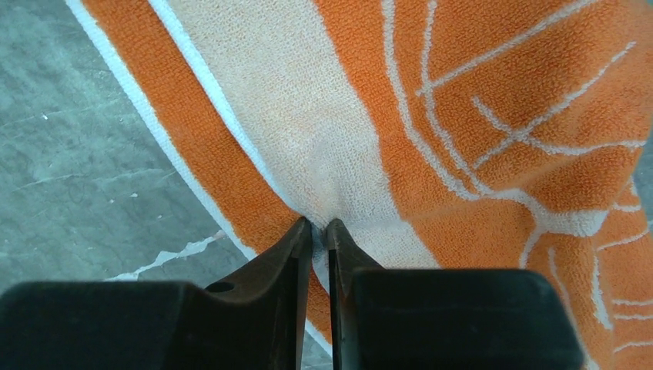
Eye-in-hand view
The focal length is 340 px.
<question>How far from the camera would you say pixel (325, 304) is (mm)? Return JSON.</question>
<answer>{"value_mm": 42}</answer>
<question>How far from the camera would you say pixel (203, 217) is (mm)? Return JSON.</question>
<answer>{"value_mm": 145}</answer>
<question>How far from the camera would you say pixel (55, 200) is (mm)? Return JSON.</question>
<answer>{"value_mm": 134}</answer>
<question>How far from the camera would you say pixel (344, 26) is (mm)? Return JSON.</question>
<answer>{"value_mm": 123}</answer>
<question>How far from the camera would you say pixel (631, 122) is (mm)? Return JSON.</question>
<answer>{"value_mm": 132}</answer>
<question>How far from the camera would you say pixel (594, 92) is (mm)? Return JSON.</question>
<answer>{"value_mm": 129}</answer>
